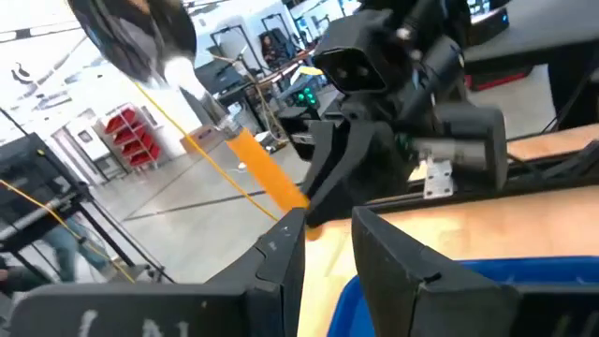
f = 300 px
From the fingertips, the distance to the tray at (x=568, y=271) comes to 0.386 m.
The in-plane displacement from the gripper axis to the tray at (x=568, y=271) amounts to 0.294 m right and 0.168 m down.
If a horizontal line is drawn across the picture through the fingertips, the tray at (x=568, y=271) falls below it.
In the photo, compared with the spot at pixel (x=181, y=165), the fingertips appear lower.
